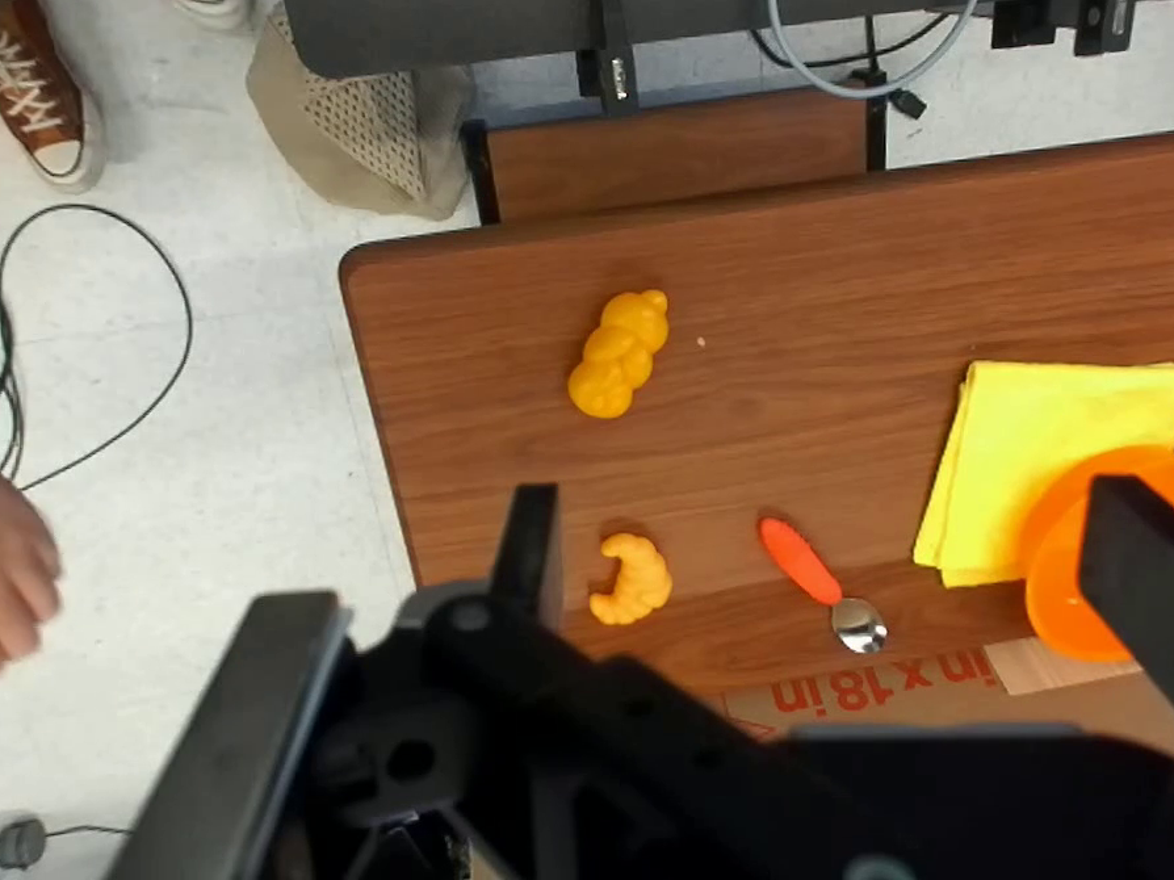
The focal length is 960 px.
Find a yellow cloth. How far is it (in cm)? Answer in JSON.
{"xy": [1036, 460], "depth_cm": 64.1}
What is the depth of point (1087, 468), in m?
0.646
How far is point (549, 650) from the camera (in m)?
0.107
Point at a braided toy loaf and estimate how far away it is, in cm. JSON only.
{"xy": [619, 353], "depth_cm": 54.2}
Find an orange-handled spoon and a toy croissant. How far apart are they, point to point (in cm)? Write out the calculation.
Orange-handled spoon: at (813, 575), depth ≈ 65.1 cm
Toy croissant: at (648, 581), depth ≈ 62.7 cm
Offset in the image plane ≈ 11.1 cm
Depth offset = 65.1 - 62.7 = 2.4 cm
Total distance = √(offset in the image plane² + depth offset²) = √(11.1² + 2.4²) = 11.4 cm
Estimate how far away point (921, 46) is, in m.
1.275
